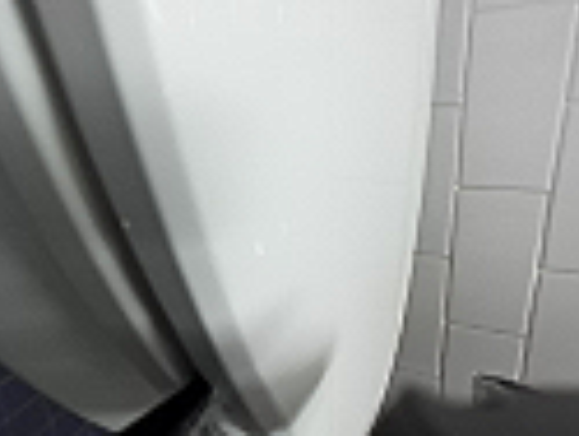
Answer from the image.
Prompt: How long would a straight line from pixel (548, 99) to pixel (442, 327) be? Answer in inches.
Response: 10.1 in

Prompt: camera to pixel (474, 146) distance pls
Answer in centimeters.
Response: 42.0 cm

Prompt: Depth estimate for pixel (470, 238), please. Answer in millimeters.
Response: 444 mm

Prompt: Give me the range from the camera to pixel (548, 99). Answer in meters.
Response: 0.384 m

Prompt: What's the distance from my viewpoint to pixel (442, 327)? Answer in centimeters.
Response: 48.3 cm

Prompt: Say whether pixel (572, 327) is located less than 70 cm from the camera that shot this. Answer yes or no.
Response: Yes

